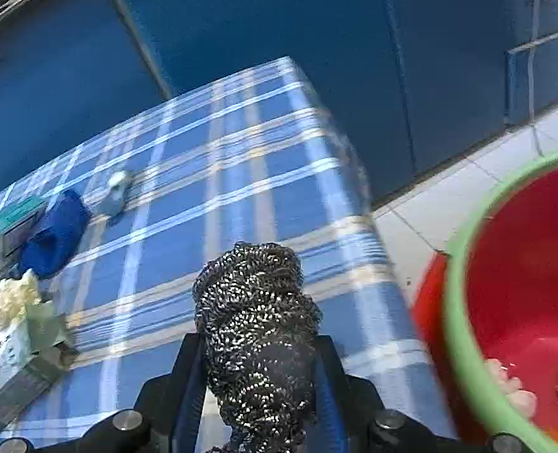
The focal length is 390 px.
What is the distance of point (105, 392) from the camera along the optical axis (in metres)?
0.199

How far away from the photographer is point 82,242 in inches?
12.68

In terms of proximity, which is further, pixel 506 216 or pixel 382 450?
pixel 506 216

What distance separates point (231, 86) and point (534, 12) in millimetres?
971

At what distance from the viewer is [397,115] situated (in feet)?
2.799

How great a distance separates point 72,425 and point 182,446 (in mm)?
170

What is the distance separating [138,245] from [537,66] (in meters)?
1.207

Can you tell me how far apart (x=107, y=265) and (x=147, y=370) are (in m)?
0.114

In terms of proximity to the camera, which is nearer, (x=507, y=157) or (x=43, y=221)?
(x=43, y=221)

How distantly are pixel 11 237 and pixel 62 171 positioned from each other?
0.663 feet

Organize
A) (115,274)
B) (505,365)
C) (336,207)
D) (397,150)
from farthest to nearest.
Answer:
1. (397,150)
2. (505,365)
3. (115,274)
4. (336,207)

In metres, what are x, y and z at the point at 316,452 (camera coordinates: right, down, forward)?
(0.017, 0.094, 0.145)

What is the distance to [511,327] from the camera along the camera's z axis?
367 mm

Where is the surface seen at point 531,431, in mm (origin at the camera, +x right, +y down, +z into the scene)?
(118, 92, 135)

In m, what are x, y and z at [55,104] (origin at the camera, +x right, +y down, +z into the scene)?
(-0.372, -0.211, 0.561)

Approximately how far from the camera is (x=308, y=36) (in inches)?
26.39

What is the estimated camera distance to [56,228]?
0.990ft

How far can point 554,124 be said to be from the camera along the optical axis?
1016 mm

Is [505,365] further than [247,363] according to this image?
Yes

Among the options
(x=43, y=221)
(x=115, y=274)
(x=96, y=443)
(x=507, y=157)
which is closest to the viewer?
(x=96, y=443)

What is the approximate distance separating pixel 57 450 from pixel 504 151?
1.217m

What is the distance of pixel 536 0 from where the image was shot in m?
0.792

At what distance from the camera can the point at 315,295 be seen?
0.203m
